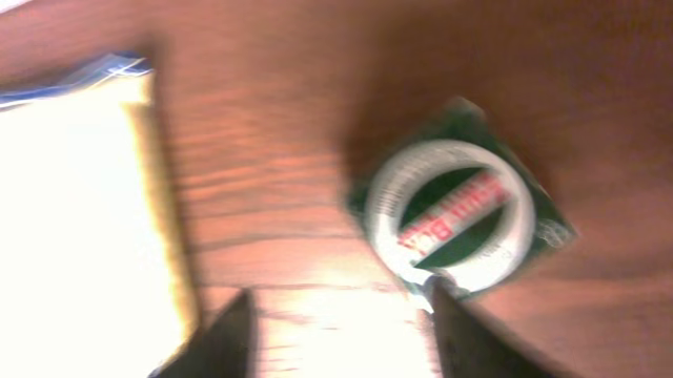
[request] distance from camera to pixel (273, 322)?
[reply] Looks like 170 mm.
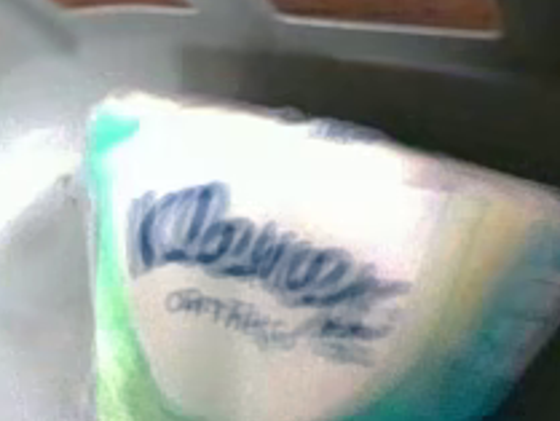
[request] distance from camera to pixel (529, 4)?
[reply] Looks like 83 mm.
